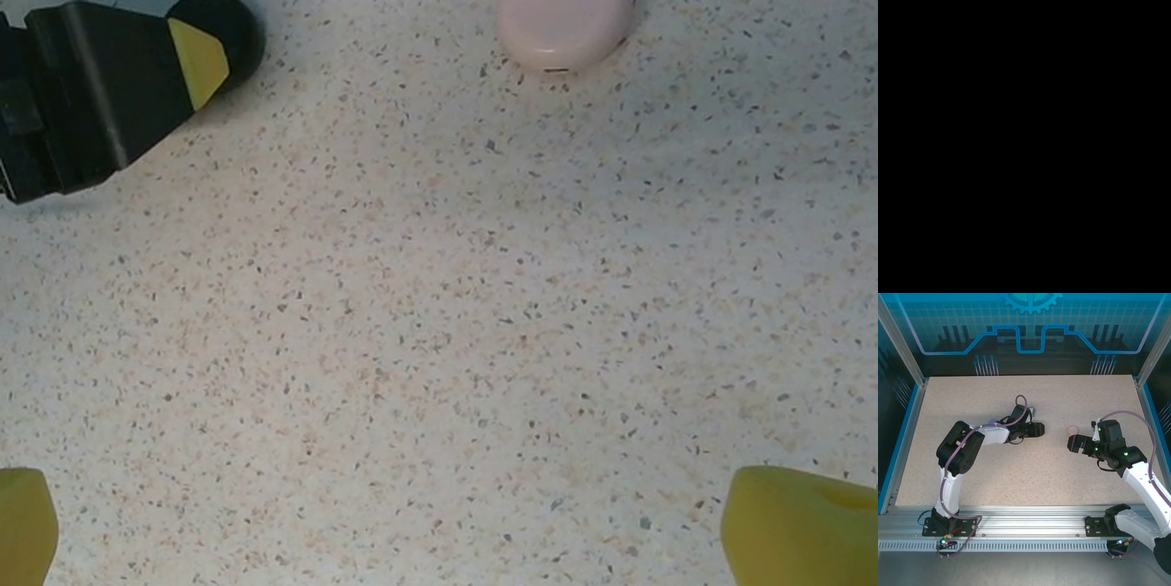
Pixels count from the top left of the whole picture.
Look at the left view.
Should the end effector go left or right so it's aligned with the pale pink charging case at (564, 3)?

Compared with the jaws, the pale pink charging case at (564, 3) is off to the right.

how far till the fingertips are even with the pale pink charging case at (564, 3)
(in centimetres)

Only counting the approach direction, the pale pink charging case at (564, 3) is forward of the fingertip plane by 18.7 centimetres.

